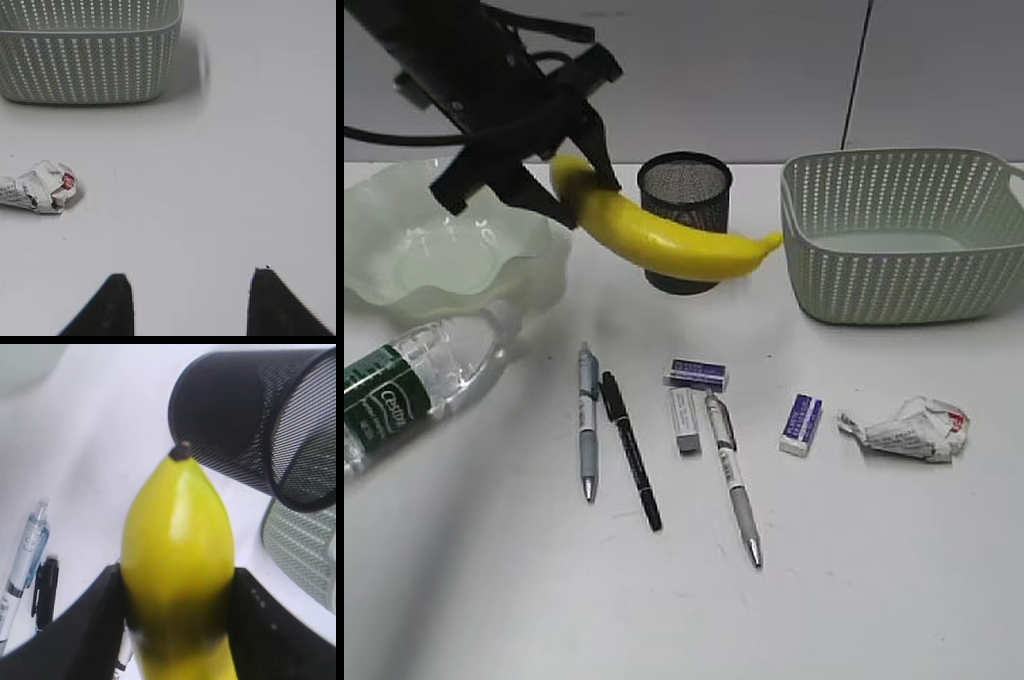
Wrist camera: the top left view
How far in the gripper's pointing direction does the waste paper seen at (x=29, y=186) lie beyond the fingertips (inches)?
~11.0 in
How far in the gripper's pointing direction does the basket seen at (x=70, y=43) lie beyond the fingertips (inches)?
~13.9 in
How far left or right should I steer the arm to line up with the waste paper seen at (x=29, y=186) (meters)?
left 0.131 m
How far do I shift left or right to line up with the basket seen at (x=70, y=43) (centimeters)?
left 10.1 cm
